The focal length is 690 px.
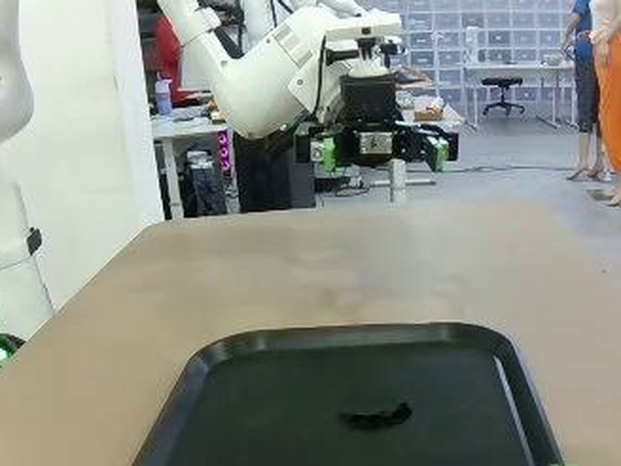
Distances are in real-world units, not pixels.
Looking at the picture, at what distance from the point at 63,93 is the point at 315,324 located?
1.439 m

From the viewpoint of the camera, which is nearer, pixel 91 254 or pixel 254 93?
pixel 254 93

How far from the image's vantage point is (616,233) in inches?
132.18

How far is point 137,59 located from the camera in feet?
6.263

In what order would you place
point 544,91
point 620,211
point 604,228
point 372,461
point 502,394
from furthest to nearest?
1. point 544,91
2. point 620,211
3. point 604,228
4. point 502,394
5. point 372,461

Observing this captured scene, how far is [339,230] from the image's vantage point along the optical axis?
2.912 ft

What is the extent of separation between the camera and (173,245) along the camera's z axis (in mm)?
889

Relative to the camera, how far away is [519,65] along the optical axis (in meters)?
5.528

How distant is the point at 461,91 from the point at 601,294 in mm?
5288

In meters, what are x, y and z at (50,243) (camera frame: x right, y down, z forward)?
(-0.778, 0.024, 1.929)

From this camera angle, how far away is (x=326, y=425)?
1.510 ft

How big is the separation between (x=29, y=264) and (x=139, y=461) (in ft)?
1.759

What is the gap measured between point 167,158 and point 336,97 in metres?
2.290

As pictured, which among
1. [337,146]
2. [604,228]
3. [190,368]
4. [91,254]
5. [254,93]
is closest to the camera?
[190,368]

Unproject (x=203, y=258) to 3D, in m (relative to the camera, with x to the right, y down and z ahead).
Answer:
(-0.131, 0.031, 0.825)

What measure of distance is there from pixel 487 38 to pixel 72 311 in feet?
17.654

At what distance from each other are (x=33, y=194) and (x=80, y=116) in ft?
0.938

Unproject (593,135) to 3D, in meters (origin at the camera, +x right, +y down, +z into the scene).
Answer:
(1.932, -0.687, 4.350)

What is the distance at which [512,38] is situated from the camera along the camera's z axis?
5464 mm

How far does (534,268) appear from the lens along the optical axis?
70.6 centimetres

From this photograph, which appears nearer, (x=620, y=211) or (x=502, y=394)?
(x=502, y=394)

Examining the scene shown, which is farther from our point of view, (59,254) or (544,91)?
(544,91)

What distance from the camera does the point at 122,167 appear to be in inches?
72.39
